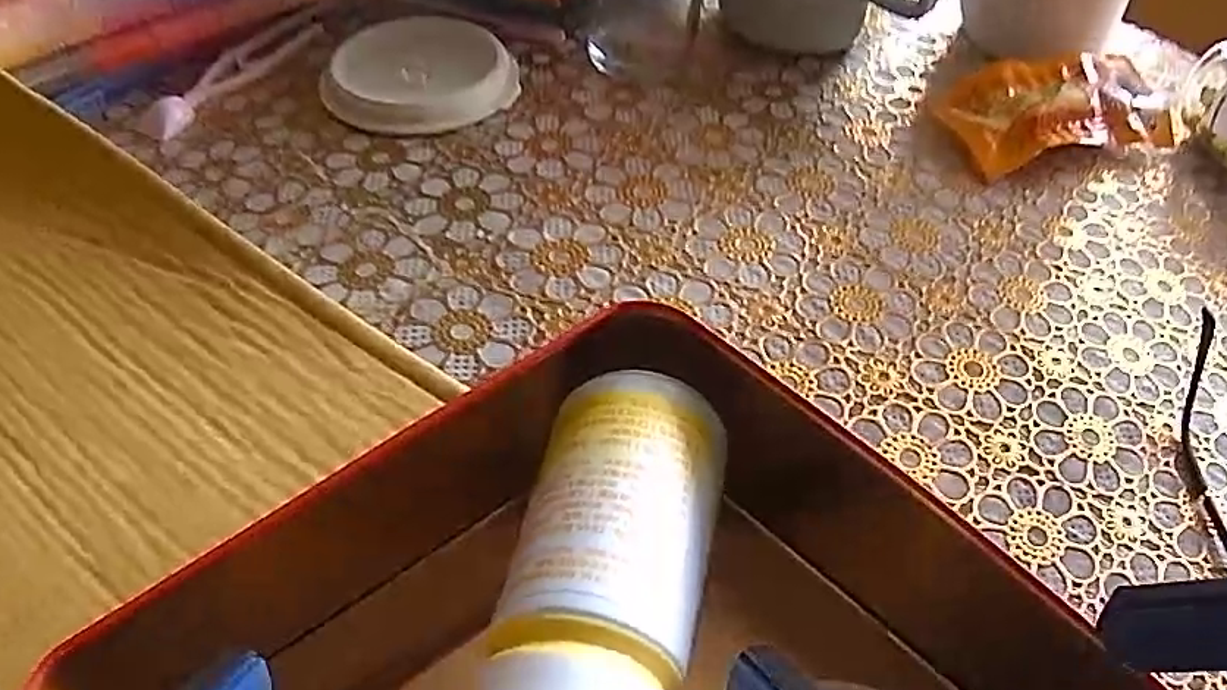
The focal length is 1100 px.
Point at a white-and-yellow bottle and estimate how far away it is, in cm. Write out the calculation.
Position in the image: (609, 590)
Edges: (507, 575), (697, 629)
Apparent size = √((697 − 507)² + (629 − 575)²) = 198 px
Actual size ≈ 4.3 cm
Depth = focal length × actual size ÷ apparent size = 1100 × 4.3 ÷ 198 = 23.9 cm
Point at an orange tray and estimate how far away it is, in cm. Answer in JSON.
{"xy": [881, 488], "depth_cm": 23.8}
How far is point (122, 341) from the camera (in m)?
0.356
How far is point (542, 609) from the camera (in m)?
0.225
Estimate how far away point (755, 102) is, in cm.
44.6
